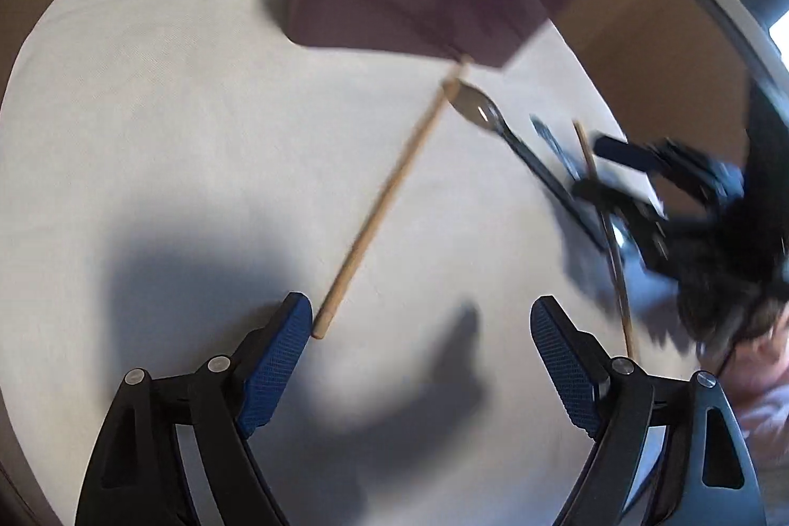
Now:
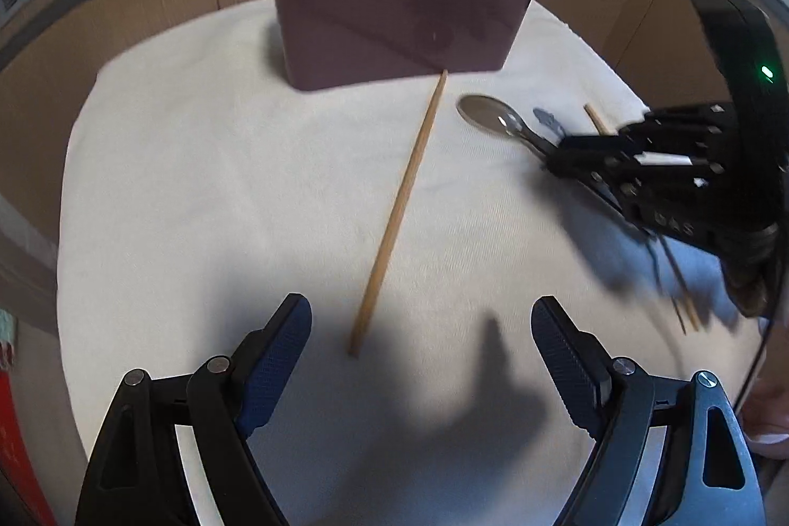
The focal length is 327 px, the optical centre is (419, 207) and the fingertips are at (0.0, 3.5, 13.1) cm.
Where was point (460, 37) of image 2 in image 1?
[473, 27]
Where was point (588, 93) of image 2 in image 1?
[578, 110]
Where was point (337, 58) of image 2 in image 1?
[353, 17]
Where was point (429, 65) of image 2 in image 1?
[443, 47]
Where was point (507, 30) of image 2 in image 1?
[514, 32]
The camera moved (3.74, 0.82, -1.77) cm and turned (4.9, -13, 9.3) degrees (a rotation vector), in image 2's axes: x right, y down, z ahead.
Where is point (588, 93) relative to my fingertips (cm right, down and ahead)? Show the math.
Same point in image 1: (578, 110)
Lens distortion: too large to triangulate
Depth ≈ 25.8 cm
Right of the camera ≈ 15.6 cm
Down from the camera ≈ -10.5 cm
Offset = (right, down, depth) − fingertips = (15.6, -10.5, 25.8) − (0.0, 3.5, 13.1) = (15.6, -14.0, 12.7) cm
Between the fingers? no
